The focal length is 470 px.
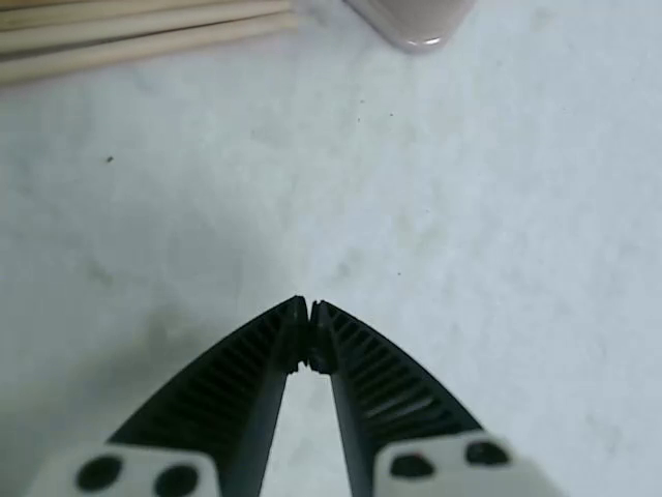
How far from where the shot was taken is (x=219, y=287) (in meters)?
0.15

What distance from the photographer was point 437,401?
9.3cm

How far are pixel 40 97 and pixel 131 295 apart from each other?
0.206ft

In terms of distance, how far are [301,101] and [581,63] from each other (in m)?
0.14

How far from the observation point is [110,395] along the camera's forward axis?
0.13m

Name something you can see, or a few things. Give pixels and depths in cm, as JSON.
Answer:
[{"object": "basket", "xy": [414, 18], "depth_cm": 18.2}, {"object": "loose chopsticks", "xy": [134, 30], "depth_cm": 14.1}]

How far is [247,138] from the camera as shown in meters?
0.15

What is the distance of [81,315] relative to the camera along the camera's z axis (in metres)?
0.13

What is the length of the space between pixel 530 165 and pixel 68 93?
0.17 m

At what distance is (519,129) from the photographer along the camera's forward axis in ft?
0.66

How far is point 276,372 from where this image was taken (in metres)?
0.11

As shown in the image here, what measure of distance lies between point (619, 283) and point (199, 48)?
19.7cm

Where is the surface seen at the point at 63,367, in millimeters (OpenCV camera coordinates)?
(-76, 32, 129)

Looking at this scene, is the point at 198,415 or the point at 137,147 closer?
the point at 198,415

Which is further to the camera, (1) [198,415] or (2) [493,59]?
(2) [493,59]

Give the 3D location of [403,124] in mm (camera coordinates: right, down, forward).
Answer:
(25, -47, 178)

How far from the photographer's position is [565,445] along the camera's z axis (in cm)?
18.7
